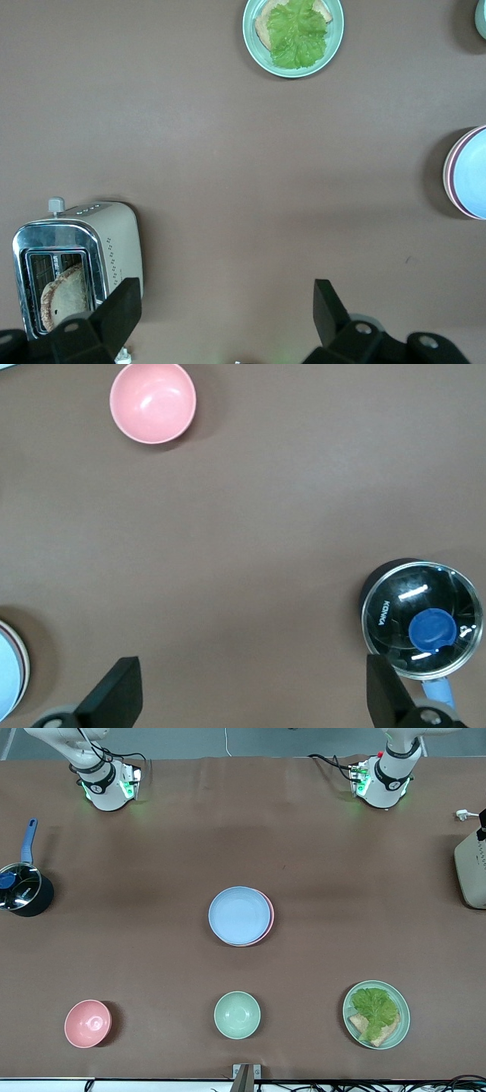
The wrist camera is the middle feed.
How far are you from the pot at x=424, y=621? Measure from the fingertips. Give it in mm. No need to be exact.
The gap is 402mm.
